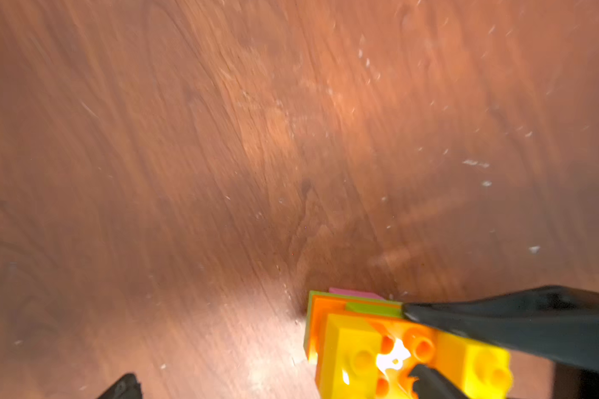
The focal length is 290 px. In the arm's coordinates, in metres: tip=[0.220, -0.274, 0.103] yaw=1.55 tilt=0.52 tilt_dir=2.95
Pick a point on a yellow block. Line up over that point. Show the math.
Yellow block: pixel (353, 353)
Spot straight below the gripper: (269, 308)
Error right in the image ≈ 0.030 m
Error up in the image ≈ 0.003 m
Image right, in the arm's axes = (cos(yaw), sin(yaw)) = (cos(1.55), sin(1.55)) = (0.021, 1.000)
Image up, in the arm's axes = (-sin(yaw), cos(yaw)) = (-1.000, 0.021)
Move = error right × image right + error up × image up = 0.030 × (0.021, 1.000) + 0.003 × (-1.000, 0.021) = (-0.002, 0.030) m
New position = tip + move = (0.220, -0.274) + (-0.002, 0.030) = (0.218, -0.244) m
Distance to move = √((-0.002)² + 0.030²) = 0.030 m
Lined up before the move (within 0.02 m)? 0.030 ≥ 0.02, so no
